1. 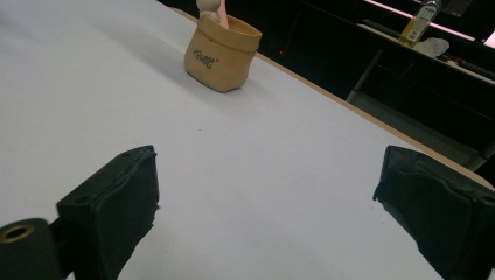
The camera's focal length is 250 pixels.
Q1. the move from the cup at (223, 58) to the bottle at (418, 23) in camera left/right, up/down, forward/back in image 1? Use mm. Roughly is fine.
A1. right by 751 mm, up by 400 mm, forward by 765 mm

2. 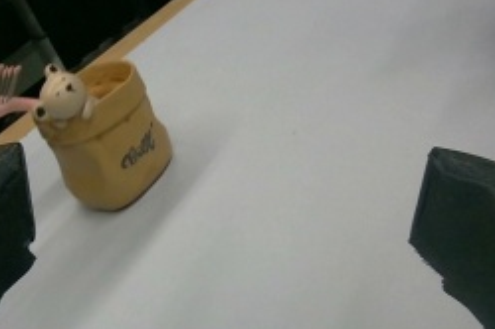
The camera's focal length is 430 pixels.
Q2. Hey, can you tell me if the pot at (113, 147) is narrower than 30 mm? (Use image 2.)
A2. nope

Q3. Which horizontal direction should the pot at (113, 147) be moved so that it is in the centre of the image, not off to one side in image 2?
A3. right

